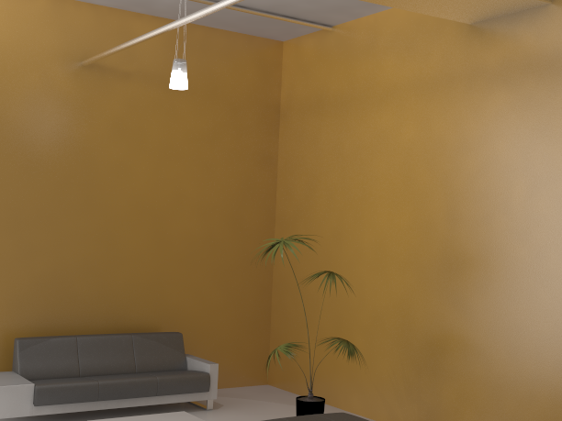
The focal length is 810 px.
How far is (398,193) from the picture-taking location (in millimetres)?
8681

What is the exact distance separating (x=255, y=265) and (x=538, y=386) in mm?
4377

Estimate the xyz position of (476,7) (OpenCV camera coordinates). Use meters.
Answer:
(1.78, -1.85, 7.28)

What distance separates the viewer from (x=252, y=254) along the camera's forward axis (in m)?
10.5

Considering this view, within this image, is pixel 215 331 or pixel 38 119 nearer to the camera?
pixel 38 119

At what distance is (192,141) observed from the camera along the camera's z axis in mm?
10022

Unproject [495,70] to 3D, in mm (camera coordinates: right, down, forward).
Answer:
(2029, -1328, 7599)

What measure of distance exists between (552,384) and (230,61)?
560 cm

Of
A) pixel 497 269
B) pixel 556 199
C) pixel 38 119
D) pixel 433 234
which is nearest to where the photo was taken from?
pixel 556 199

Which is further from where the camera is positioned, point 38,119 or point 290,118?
point 290,118

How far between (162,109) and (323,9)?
2297 millimetres

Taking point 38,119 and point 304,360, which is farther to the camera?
point 304,360

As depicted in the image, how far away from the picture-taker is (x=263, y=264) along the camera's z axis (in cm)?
1059

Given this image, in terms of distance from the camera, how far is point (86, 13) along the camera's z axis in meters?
9.28

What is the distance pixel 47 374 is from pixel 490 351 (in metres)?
4.47

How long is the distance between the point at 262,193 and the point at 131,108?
6.74 feet

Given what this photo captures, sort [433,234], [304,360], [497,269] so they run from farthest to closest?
[304,360] > [433,234] > [497,269]

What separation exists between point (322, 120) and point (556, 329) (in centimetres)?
409

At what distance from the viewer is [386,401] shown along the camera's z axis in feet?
28.5

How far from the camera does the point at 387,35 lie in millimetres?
8955

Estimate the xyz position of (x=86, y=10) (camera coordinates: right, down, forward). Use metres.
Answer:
(-2.23, -2.30, 9.28)

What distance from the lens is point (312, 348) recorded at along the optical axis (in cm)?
986

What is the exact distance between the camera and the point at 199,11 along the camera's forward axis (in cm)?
680
